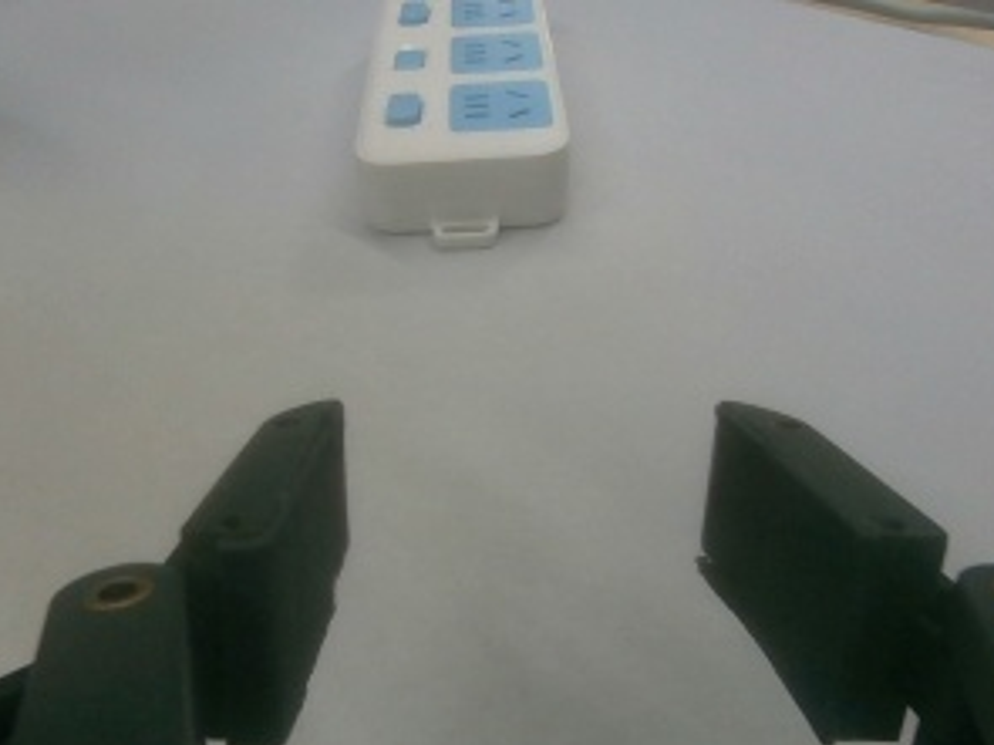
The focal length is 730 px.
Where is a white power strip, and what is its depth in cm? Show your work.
Location: (463, 136)
Edges: (362, 123), (564, 123)
Size in pixels = 564 − 362 = 202 px
Real size ≈ 6.9 cm
Distance = focal length × real size ÷ size in pixels = 730 × 6.9 ÷ 202 = 24.9 cm
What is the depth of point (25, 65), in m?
0.36
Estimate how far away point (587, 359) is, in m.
0.21
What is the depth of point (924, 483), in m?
0.18
